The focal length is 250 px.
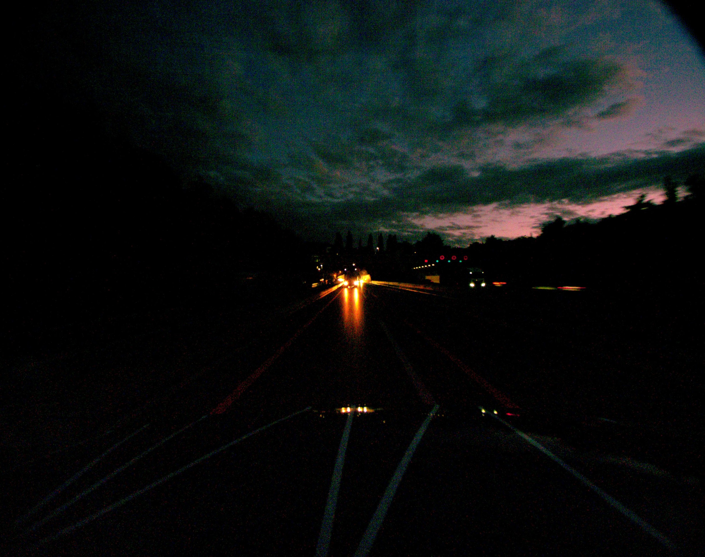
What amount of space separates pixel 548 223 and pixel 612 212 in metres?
11.0

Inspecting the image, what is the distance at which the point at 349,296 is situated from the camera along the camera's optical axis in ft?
75.7

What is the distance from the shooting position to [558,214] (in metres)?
56.8

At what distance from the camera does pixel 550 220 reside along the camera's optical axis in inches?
2254

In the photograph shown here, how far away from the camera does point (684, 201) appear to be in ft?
108

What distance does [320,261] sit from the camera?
7621 cm

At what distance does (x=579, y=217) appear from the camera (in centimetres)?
5143

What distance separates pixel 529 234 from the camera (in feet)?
220

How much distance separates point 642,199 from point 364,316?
60042 millimetres

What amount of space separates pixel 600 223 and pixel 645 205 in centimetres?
1109

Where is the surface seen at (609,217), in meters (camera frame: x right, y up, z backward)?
(50.14, 12.45, -48.60)

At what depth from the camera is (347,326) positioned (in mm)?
8742

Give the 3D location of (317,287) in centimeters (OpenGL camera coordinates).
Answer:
(-649, -110, -4371)

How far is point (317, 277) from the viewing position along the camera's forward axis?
5314cm

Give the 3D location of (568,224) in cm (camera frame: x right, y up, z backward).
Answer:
(4825, 1268, -5563)
